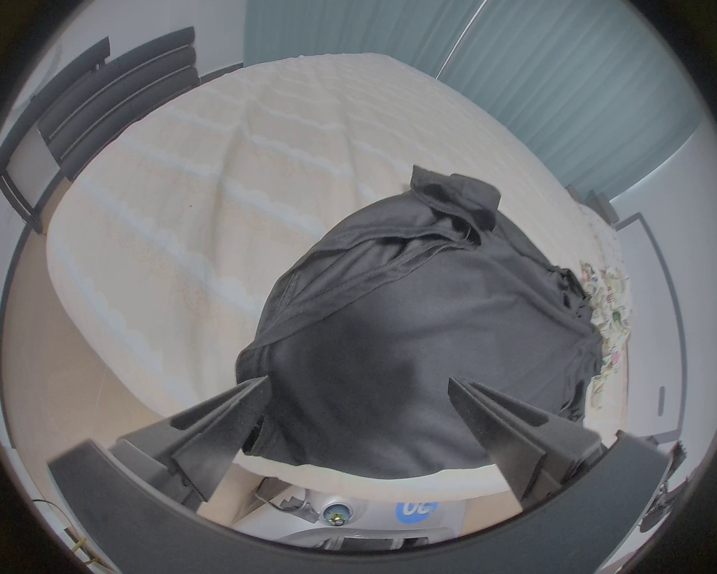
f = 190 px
1. Given the spot at [406, 421] and the spot at [402, 127], return the one farther from the camera.
(A) the spot at [406, 421]
(B) the spot at [402, 127]
B
2. Depth reading at the spot at [362, 225]?
(A) 150 millimeters
(B) 69 millimeters
A
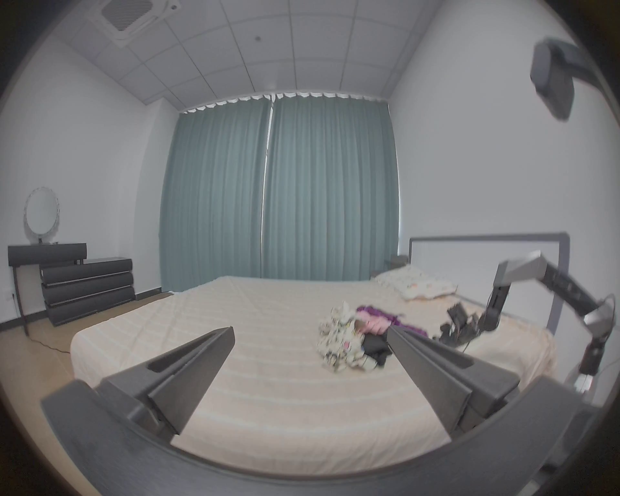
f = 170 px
3. Given the spot at [214, 258] and the spot at [345, 351], return the one farther from the camera.
(A) the spot at [214, 258]
(B) the spot at [345, 351]
A
4. Depth reading at the spot at [422, 271]?
(A) 1359 millimeters
(B) 250 millimeters
(C) 773 millimeters
(D) 439 millimeters
A
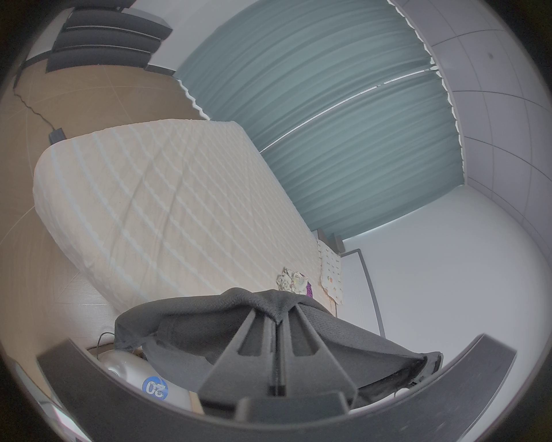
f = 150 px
5. Given the spot at [377, 198] and the spot at [213, 138], return the one farther from the camera.
(A) the spot at [377, 198]
(B) the spot at [213, 138]
A
6. Depth reading at the spot at [295, 217]?
(A) 1495 millimeters
(B) 452 millimeters
(C) 822 millimeters
(D) 249 millimeters
A
